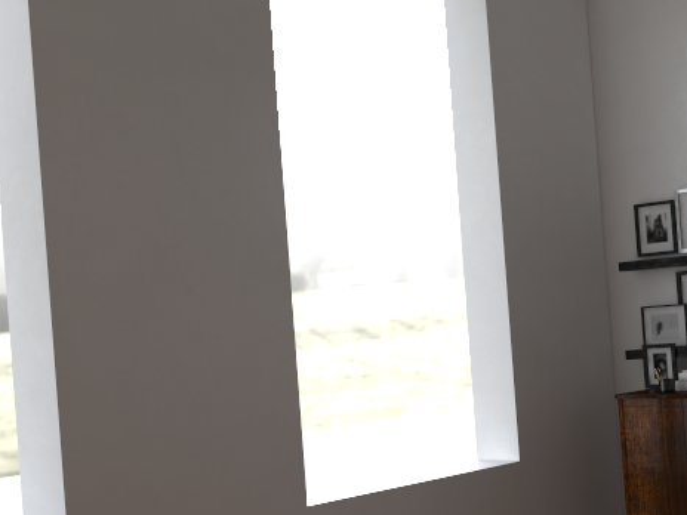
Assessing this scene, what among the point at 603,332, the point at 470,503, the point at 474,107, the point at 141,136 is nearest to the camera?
the point at 141,136

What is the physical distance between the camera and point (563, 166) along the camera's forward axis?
25.3 feet

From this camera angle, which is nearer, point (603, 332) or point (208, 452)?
point (208, 452)

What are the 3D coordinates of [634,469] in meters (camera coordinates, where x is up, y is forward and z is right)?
(-1.17, 7.08, 1.60)

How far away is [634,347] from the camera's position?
7.81 m

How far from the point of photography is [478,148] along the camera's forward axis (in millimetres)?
7346

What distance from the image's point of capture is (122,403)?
17.5ft

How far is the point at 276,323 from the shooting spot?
19.5 ft

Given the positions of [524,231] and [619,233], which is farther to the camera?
[619,233]

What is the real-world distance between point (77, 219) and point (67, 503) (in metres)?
1.11

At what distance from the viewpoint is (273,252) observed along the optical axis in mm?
5988

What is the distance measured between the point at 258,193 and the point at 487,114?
1859 mm

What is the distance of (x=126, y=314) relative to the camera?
5.38m

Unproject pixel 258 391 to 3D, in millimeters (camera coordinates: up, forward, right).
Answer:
(-597, 5845, -377)

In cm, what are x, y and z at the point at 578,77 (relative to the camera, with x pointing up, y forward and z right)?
(108, 790, 142)

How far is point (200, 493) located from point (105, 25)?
6.46 ft

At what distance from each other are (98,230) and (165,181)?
41 cm

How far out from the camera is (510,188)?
7.32 meters

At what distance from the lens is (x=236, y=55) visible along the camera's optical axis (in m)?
5.94

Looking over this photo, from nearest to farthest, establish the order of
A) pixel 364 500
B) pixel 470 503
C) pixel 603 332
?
pixel 364 500
pixel 470 503
pixel 603 332

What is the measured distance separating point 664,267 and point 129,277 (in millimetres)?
3411

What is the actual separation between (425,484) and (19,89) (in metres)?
2.80

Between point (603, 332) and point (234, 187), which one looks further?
point (603, 332)
